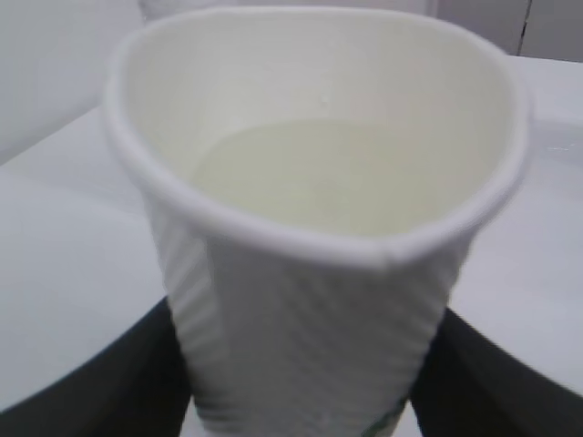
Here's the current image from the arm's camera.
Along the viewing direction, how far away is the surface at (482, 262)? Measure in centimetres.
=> 29 cm
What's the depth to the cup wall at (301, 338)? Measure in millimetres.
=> 69 mm
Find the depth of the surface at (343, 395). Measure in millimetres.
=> 80 mm
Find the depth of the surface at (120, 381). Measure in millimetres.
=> 76 mm
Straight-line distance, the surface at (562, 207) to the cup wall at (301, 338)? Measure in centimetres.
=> 33 cm
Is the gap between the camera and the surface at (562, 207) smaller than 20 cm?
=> no
